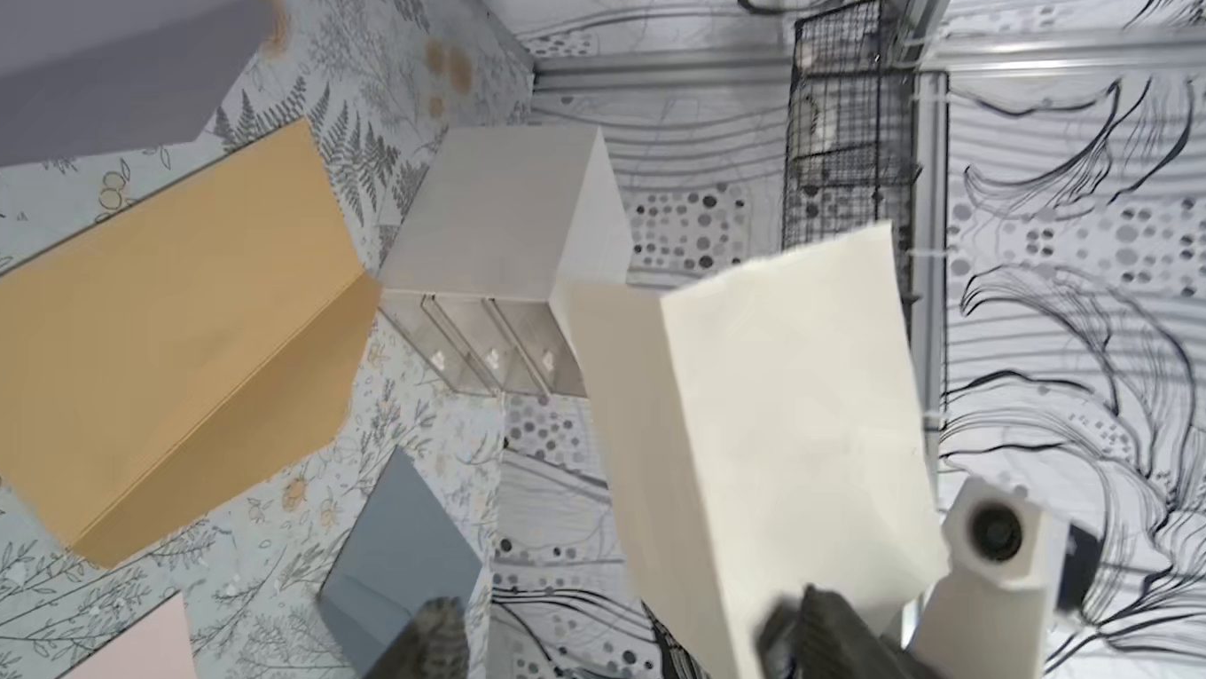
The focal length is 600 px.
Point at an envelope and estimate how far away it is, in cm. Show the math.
Pixel: (148, 367)
Opposite edges: (90, 228), (233, 497)
Size in the image = sqrt((233 - 90)**2 + (497 - 228)**2) = 305 px
True size ~ 14.2 cm
Distance from the camera = focal length * true size / size in the image = 600 * 14.2 / 305 = 27.9 cm
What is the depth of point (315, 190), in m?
0.398
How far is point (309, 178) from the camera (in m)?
0.391
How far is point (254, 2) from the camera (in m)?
0.346
